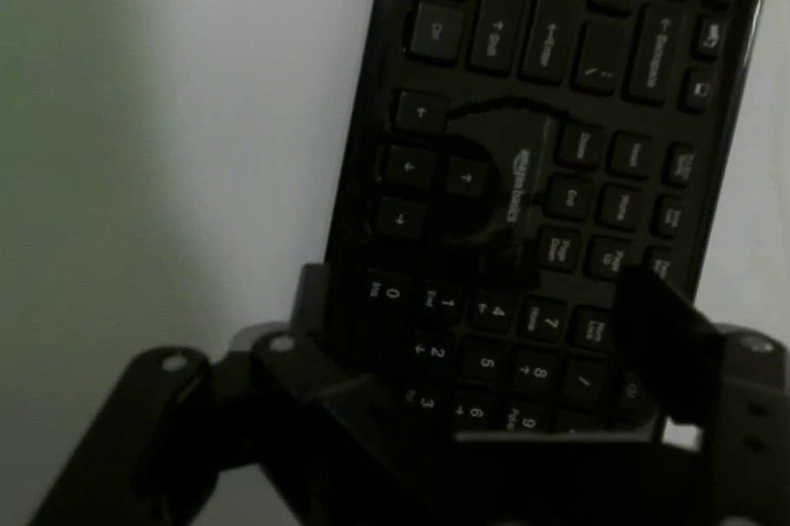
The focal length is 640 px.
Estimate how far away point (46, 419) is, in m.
0.24
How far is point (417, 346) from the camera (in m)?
0.23
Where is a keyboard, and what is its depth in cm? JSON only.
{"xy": [565, 23], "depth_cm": 22.3}
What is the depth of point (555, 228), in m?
0.23
